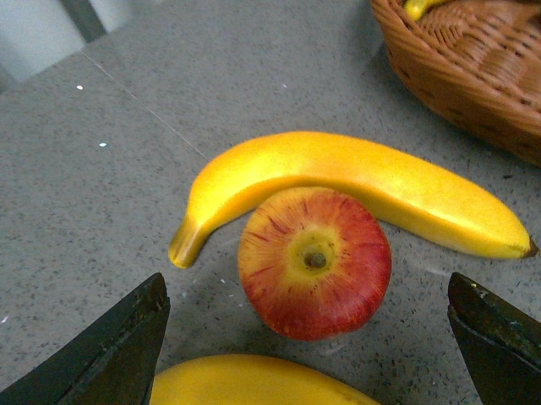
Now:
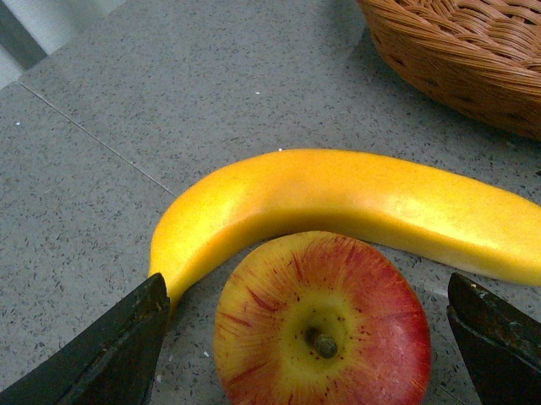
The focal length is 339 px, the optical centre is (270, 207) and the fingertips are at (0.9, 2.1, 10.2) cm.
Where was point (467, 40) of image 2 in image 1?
[456, 63]
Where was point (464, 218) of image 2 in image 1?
[433, 196]
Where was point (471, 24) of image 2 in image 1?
[470, 50]
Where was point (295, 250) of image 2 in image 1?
[305, 195]
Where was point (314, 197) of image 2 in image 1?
[322, 168]
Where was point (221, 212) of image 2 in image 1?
[249, 171]
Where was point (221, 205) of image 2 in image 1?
[250, 166]
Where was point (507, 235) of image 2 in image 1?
[465, 213]
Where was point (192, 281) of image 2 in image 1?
[219, 223]
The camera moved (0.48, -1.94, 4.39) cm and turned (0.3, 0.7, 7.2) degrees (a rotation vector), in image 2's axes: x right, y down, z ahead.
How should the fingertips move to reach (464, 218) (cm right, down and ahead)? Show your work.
Same point in image 1: (433, 196)
Lens distortion: small
With the camera's turn undone = (433, 196) rotated by (-0.3, -0.7, -7.2) degrees = (425, 178)
Shift in y = 178 - 218 = -40 px
Pixels from centre = 178 - 207 = -29 px
Depth = (focal length * move down - pixels from centre * move ahead) / shift = (339 * (-1.94) - (-29) * 4.39) / (-40) = (-657.66 - (-127.31)) / (-40) = -530.35 / (-40) = 13.3 cm
Right of the camera = (x - centre x) * depth / focal length = (464 - 270) * 13.3 / 339 = 7.6 cm
Down from the camera = (y - centre y) * depth / focal length = (218 - 207) * 13.3 / 339 = 0.4 cm
From the fingertips = (right, down, depth) - fingertips = (7.6, 0.4, 13.3) - (0.9, 2.1, 10.2) = (6.7, -1.7, 3.1) cm
Would closing now pinch that exact spot? no
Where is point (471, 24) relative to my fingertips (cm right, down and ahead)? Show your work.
Same point in image 1: (470, 50)
Lens distortion: small
With the camera's turn undone = (470, 50) rotated by (-0.3, -0.7, -7.2) degrees = (443, 30)
Shift in x = 443 - 471 = -28 px
Pixels from centre = 443 - 270 = 173 px
Depth = (focal length * move right - pixels from centre * move ahead) / shift = (339 * 0.48 - 173 * 4.39) / (-28) = (162.72 - 759.47) / (-28) = -596.75 / (-28) = 21.3 cm
Right of the camera ~ 12.8 cm
Down from the camera ~ -11.7 cm
From the fingertips = (right, down, depth) - fingertips = (12.8, -11.7, 21.3) - (0.9, 2.1, 10.2) = (11.9, -13.8, 11.1) cm
Would closing now pinch that exact spot? no
